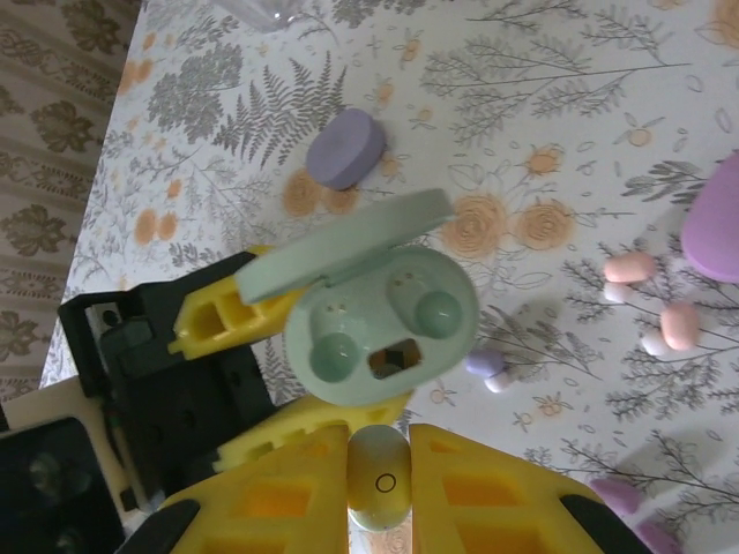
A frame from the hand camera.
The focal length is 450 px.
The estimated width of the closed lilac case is 5.7 cm.
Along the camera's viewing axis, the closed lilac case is 30.7 cm out.
